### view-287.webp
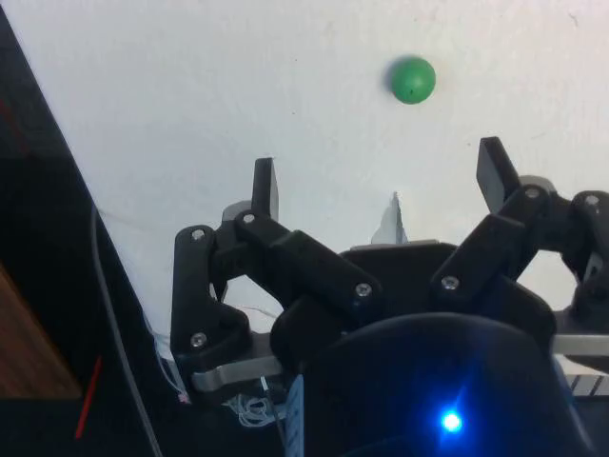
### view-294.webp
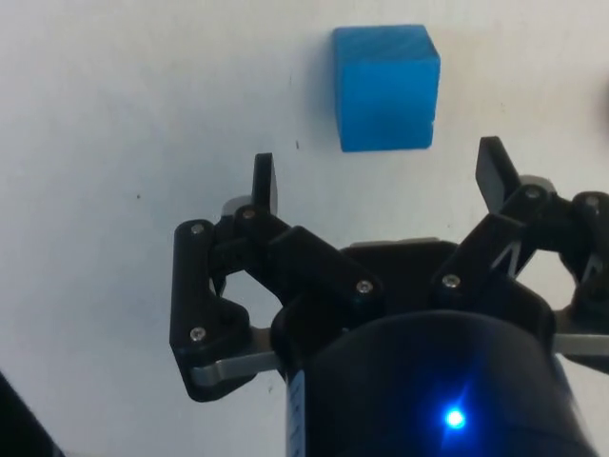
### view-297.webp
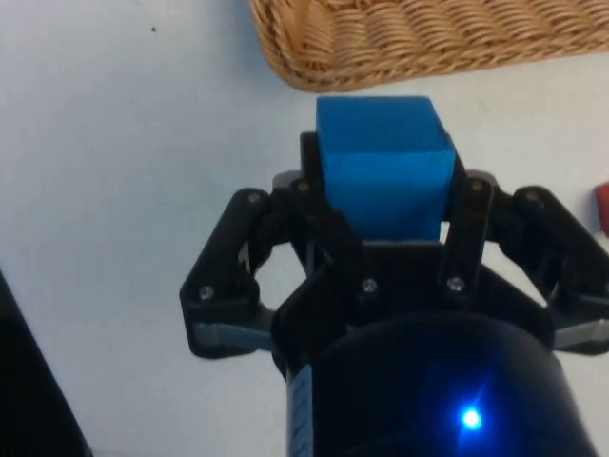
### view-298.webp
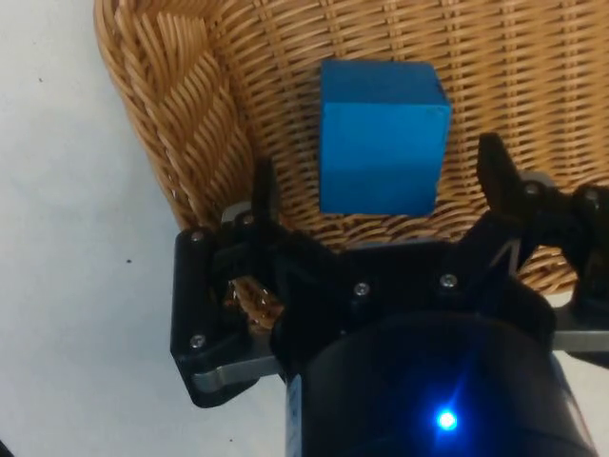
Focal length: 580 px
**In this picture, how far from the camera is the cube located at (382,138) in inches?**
9.0 in

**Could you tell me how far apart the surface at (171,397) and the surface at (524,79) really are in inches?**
12.4 in

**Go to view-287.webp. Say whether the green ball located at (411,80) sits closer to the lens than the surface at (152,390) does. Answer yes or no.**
Yes

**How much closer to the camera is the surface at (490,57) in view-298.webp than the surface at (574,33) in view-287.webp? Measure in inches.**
11.4 in

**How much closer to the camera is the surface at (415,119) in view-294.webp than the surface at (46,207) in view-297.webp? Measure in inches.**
6.1 in

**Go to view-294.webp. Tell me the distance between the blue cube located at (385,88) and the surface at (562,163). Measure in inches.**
6.2 in

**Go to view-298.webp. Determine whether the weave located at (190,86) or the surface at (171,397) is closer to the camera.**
The weave located at (190,86)

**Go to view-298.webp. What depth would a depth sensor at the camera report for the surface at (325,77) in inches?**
9.5 in

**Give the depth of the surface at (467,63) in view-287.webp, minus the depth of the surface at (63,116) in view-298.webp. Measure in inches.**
11.1 in

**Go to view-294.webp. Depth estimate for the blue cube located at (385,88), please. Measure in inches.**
11.2 in

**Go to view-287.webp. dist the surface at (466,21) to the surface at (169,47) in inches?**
11.2 in

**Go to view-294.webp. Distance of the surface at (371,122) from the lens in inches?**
11.6 in

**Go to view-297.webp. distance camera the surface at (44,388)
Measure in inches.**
22.7 in

